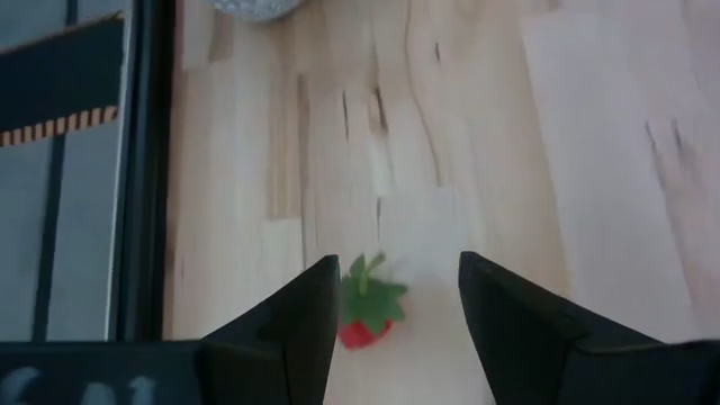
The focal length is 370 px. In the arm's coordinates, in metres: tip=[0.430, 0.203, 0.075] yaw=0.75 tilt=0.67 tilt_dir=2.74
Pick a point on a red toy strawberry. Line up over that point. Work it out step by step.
Red toy strawberry: at (371, 308)
Spot straight below the gripper: (432, 281)
Offset right in the picture ~ -0.022 m
Offset up in the picture ~ -0.012 m
Picture right, in the arm's axes = (cos(yaw), sin(yaw)) = (cos(0.75), sin(0.75)) = (0.732, 0.682)
Picture up, in the arm's axes = (-sin(yaw), cos(yaw)) = (-0.682, 0.732)
Move = offset right * picture right + offset up * picture up = -0.022 * (0.732, 0.682) + (-0.012) * (-0.682, 0.732) = (-0.008, -0.024) m
New position = tip + move = (0.430, 0.203) + (-0.008, -0.024) = (0.422, 0.179) m
Distance to move = sqrt((-0.008)**2 + (-0.024)**2) = 0.025 m
Lined up to begin with (within 0.02 m)? 0.025 >= 0.02, so no
